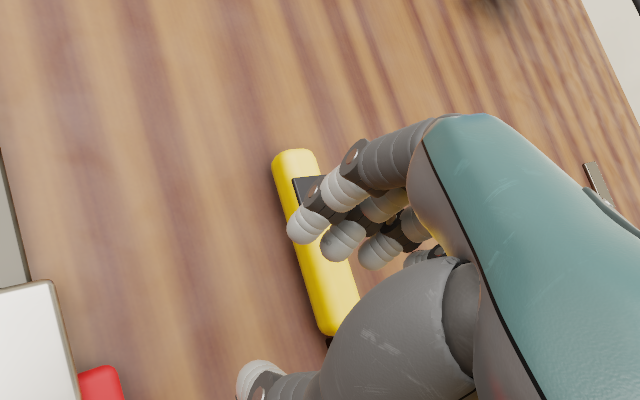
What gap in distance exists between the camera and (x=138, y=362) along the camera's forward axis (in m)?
0.232

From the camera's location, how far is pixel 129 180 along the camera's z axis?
0.258 m

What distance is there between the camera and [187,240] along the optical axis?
26.6 centimetres

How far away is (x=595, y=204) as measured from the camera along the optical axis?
3.98 inches

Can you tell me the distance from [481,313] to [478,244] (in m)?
0.015

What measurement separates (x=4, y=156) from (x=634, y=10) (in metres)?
1.508

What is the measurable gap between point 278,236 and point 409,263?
0.343 ft

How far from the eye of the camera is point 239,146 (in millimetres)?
305

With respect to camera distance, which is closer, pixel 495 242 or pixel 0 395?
pixel 495 242

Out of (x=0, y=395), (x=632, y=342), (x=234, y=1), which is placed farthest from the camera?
(x=234, y=1)

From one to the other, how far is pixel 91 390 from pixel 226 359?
0.068 meters

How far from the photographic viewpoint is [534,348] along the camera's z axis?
7.7 centimetres

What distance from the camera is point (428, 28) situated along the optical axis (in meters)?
0.474

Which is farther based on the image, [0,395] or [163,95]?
[163,95]

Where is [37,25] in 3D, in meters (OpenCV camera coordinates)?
(-0.140, -0.086, 0.257)

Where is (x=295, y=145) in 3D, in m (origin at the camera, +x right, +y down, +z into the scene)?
(-0.016, -0.035, 0.331)

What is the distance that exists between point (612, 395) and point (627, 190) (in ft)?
2.102

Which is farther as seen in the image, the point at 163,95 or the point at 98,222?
the point at 163,95

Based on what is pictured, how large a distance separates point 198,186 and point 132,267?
5.7cm

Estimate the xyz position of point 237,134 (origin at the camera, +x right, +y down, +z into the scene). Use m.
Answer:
(-0.049, -0.039, 0.307)

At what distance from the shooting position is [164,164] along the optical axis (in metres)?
0.272

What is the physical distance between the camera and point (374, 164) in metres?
0.167

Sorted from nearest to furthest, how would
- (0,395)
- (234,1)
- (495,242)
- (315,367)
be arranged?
(495,242) → (0,395) → (315,367) → (234,1)
